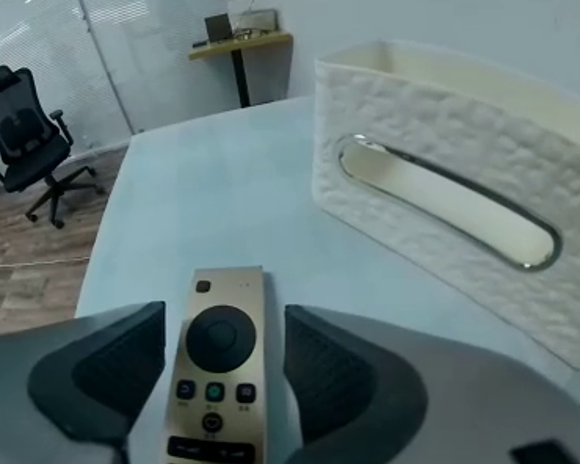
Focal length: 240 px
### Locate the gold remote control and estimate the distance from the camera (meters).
(215, 403), 0.086 m

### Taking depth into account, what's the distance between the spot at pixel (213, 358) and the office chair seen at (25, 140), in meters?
2.054

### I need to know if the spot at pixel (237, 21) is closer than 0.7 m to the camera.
No

